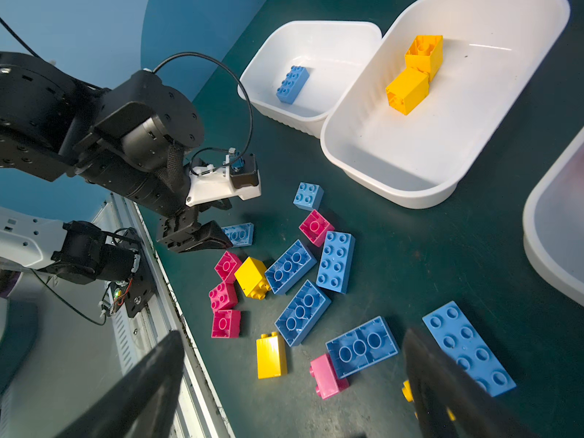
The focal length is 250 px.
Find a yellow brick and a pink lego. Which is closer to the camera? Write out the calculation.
Yellow brick: at (408, 88), depth ≈ 30.7 cm
Pink lego: at (331, 385), depth ≈ 23.1 cm
Comparison: 23.1 < 30.7
Answer: pink lego
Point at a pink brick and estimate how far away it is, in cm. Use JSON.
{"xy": [224, 298], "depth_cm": 34.2}
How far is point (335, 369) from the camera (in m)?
0.240
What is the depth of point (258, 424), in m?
0.280
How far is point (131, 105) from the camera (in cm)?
19.5
